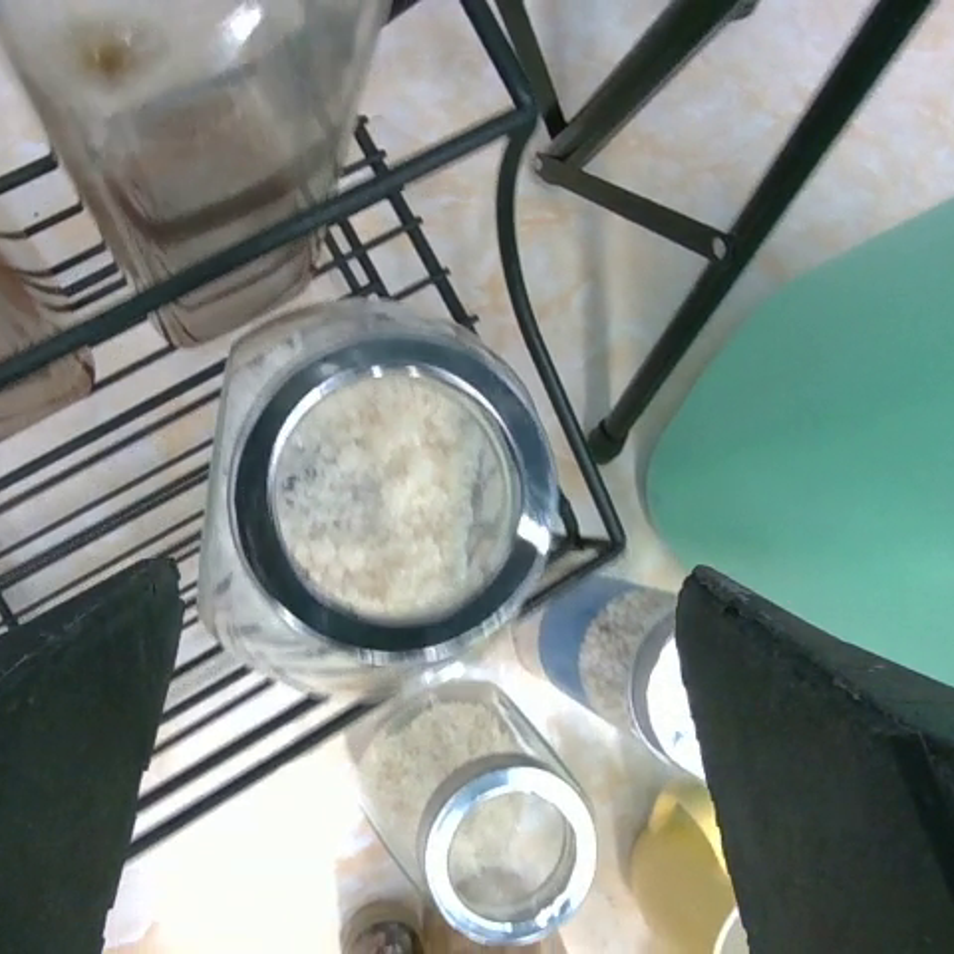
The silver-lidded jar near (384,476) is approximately 7 centimetres in width.
